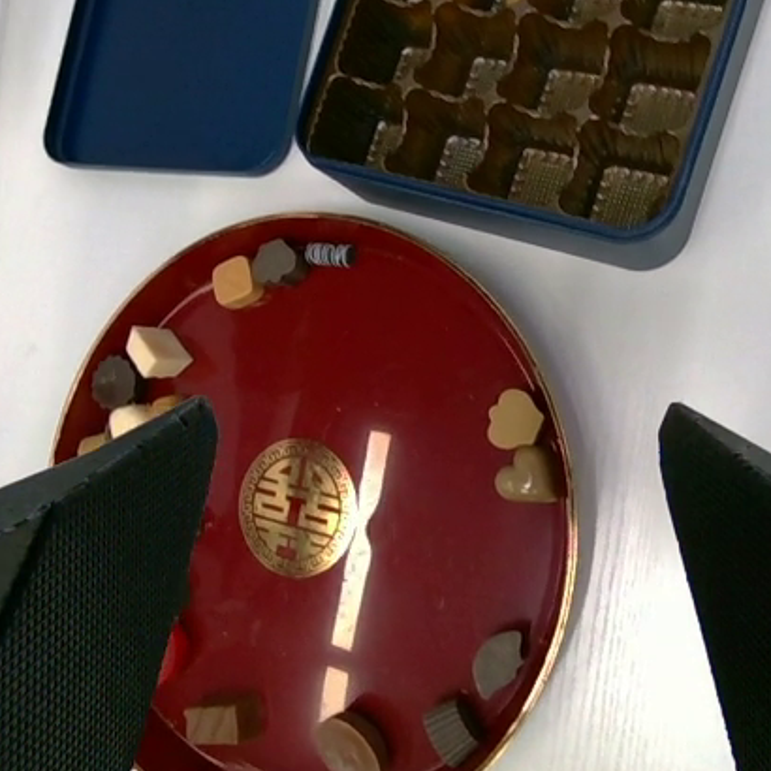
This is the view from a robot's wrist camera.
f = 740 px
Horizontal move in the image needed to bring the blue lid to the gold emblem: right.
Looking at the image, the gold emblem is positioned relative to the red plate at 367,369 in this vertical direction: down.
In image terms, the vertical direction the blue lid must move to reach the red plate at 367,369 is down.
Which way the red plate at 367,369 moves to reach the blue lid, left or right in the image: left.
